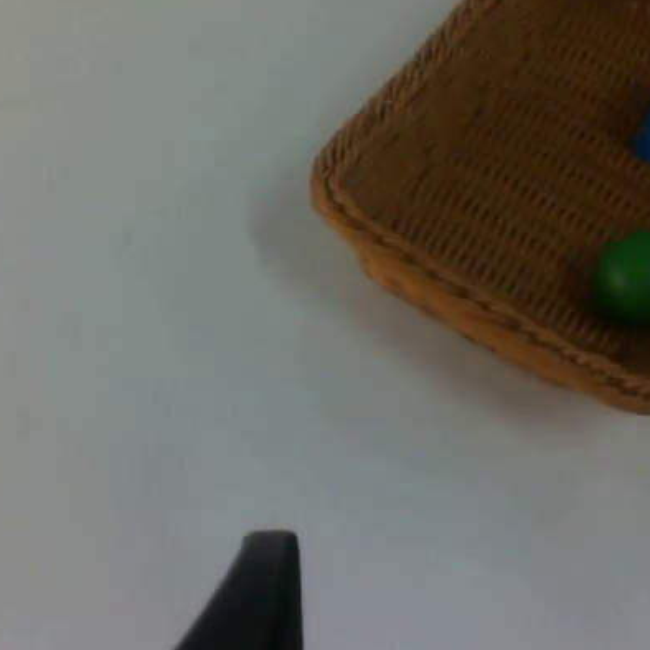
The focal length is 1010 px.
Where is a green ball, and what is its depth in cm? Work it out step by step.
Pixel: (644, 269)
Opposite edges: (642, 231), (642, 324)
Apparent span = 324 - 231 = 93 px
Actual span: about 4.2 cm
Depth = focal length * actual span / apparent span = 1010 * 4.2 / 93 = 45.6 cm
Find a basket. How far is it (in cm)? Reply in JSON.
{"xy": [479, 183], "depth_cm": 51.1}
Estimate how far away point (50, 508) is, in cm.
42.9
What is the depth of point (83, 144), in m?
0.53
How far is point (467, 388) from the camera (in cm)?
47.1
